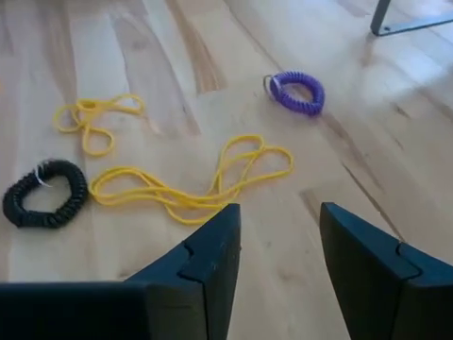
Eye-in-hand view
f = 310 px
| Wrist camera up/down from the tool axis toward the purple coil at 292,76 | Up. |
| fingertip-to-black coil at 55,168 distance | 17.8 cm. |
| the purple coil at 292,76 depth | 28.1 cm. |
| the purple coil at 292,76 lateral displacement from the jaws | 2.0 cm to the right. |
